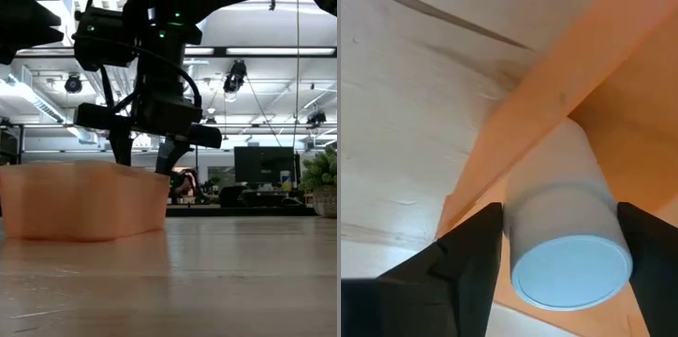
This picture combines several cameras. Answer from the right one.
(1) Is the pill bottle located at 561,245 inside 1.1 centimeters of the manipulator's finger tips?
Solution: no
